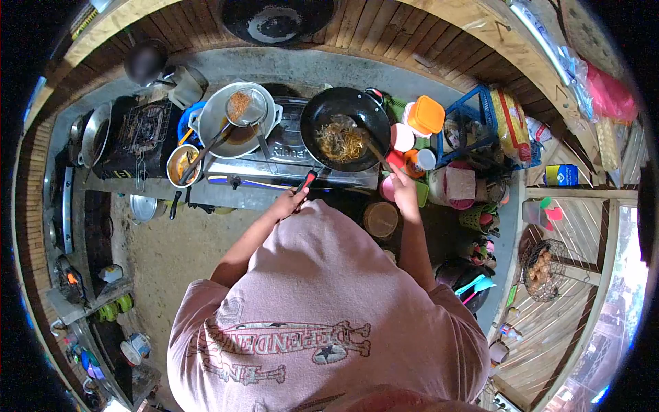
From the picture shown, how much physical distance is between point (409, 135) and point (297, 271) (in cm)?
81.0

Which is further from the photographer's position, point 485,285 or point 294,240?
point 485,285

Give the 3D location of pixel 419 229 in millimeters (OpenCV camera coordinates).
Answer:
(234, 42, 531)

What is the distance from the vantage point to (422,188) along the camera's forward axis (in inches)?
36.15

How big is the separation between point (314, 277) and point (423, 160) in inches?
27.58

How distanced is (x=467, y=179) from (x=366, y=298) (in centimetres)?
81.4

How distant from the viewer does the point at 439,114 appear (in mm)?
789

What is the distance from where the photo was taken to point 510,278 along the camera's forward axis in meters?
0.746

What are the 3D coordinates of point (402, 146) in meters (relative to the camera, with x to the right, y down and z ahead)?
(0.304, -0.294, 0.851)

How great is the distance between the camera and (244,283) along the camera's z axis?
0.895 feet

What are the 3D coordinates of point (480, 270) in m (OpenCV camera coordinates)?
(0.772, 0.295, 0.870)

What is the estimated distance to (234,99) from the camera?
612 mm

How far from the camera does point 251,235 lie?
0.525 metres

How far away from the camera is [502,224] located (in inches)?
31.89

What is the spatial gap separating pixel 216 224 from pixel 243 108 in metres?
1.105

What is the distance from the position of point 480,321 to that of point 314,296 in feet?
3.729

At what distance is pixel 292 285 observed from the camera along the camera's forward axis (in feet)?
0.876

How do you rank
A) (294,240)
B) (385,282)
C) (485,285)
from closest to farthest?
(385,282) → (294,240) → (485,285)

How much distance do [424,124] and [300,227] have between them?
722mm

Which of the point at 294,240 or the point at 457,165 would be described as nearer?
the point at 294,240

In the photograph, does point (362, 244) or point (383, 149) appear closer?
point (362, 244)

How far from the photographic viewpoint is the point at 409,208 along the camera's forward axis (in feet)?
1.754

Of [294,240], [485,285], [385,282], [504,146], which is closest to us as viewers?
[385,282]
